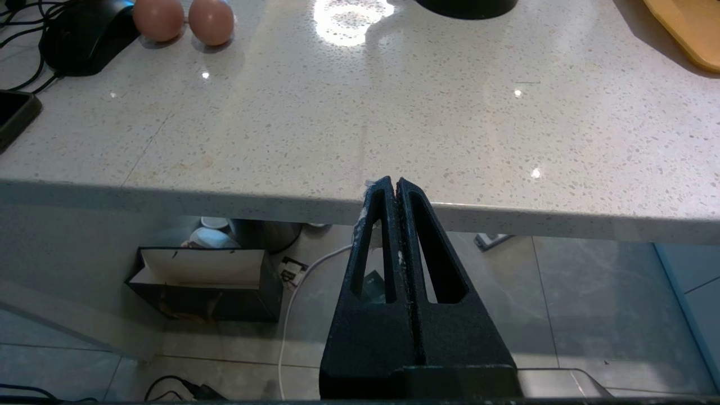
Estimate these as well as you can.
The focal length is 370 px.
the camera and the spot at (516, 122) more than 30 inches apart? Return a boolean.
false
Please give distance of the spot at (584, 318) from the spot at (32, 147).
50 inches
Tell me how far it is between the spot at (374, 41) and the spot at (684, 266).
48 inches
Depth-wise, how much farther is the spot at (684, 266) than the spot at (374, 41)?
26 inches
Depth ordering question: the spot at (32, 147) in front of the spot at (584, 318) relative to the camera? Return a boolean.
true
